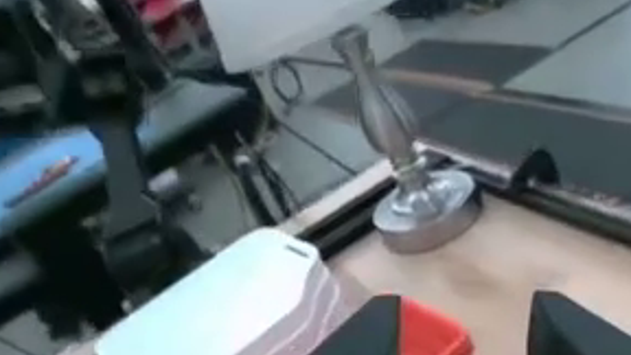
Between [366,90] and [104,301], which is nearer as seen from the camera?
[366,90]

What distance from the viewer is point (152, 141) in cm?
137.5

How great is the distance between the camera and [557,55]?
132.36 inches

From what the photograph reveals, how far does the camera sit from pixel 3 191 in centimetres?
136.1

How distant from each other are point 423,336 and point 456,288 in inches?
6.10

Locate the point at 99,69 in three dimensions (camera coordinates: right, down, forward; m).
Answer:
(-0.178, -0.090, 0.620)

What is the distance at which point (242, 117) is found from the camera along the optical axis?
4.714 feet

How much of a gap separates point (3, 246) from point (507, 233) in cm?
113.0

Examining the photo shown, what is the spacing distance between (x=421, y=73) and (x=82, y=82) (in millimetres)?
3647

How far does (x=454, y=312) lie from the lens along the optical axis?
666 millimetres

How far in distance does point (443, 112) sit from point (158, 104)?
79.82 inches

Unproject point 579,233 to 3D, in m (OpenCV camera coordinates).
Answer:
(0.268, 0.056, 0.690)

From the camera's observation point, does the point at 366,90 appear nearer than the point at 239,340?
No

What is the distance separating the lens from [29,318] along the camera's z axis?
134.6 cm

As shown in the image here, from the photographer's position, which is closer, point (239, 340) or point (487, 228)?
point (239, 340)

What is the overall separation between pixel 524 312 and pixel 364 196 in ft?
1.324

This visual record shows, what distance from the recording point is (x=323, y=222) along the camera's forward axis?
0.982 meters

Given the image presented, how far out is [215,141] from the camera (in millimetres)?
1411

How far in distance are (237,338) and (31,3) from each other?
322mm

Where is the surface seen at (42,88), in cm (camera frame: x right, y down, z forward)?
(-21.6, -7.0, 59.6)

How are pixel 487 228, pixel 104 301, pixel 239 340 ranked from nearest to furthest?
pixel 239 340 → pixel 487 228 → pixel 104 301

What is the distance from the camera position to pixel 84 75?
2.025 feet

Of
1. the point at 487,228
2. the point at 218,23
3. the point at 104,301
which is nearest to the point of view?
the point at 218,23
